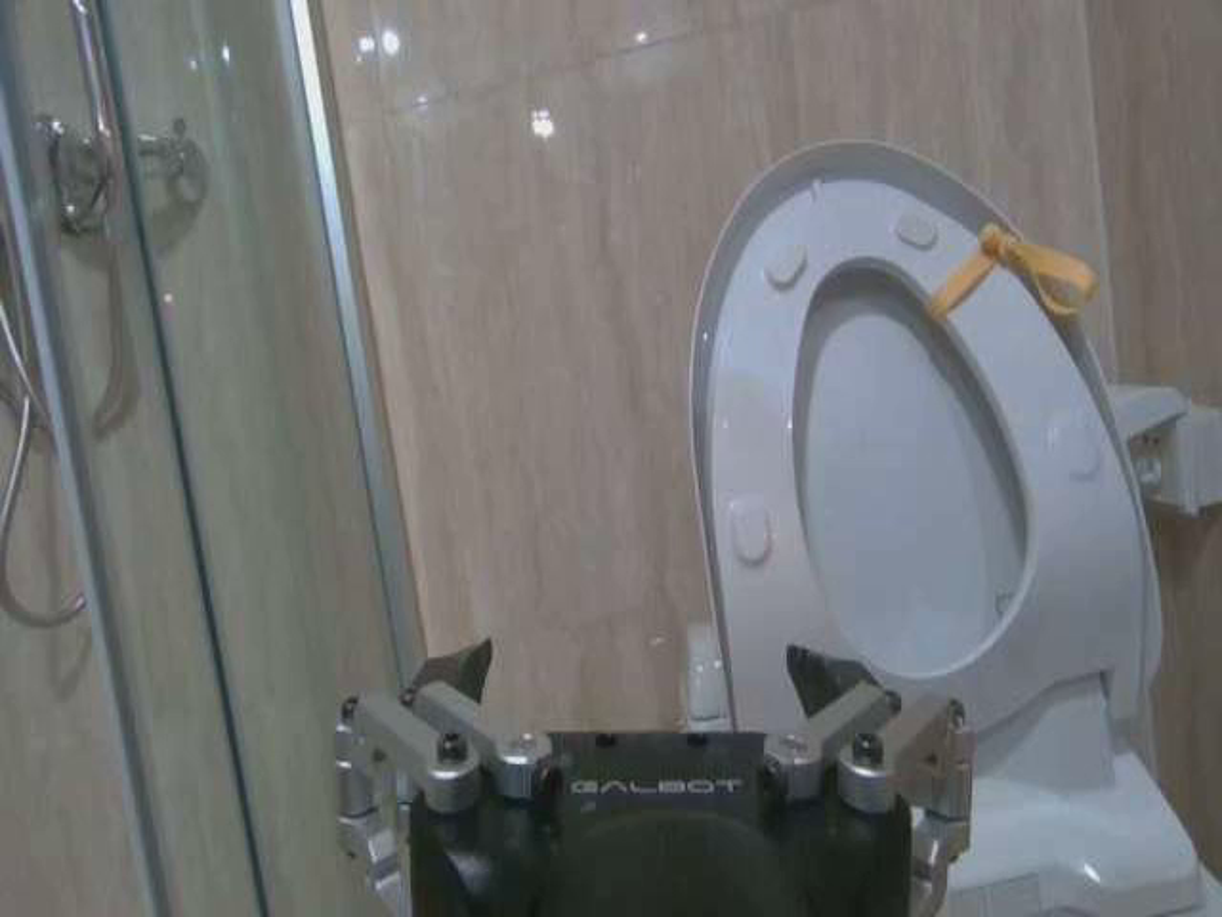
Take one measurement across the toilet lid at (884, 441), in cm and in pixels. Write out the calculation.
True span ≈ 35.5 cm
Edge pixels: (698, 467), (1108, 412)
Apparent span = √((1108 - 698)² + (467 - 412)²) = 414 px
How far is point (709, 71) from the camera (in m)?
0.834
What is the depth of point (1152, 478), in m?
0.778
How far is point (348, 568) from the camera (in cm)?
79.1
